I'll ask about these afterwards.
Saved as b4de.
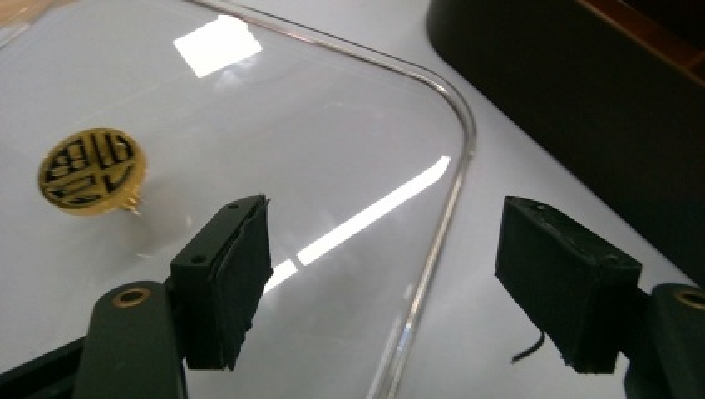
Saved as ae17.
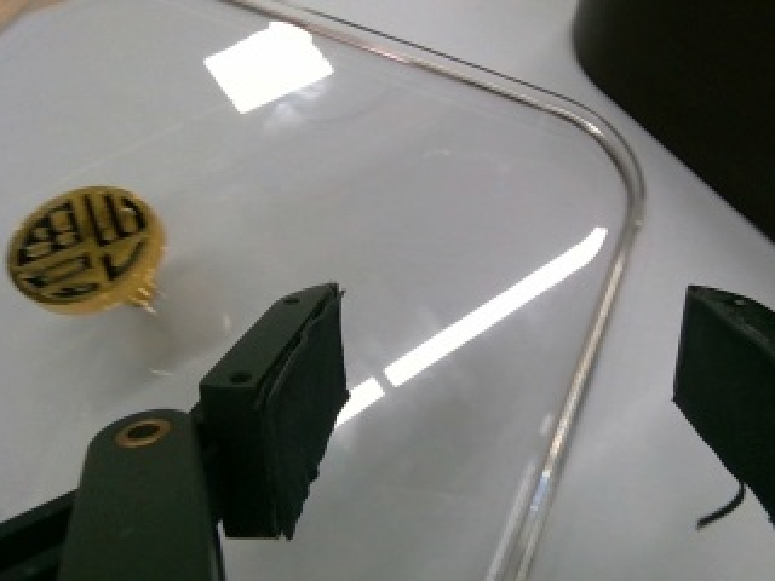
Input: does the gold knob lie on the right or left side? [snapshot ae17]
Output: left
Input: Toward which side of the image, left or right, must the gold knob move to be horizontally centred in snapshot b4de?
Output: right
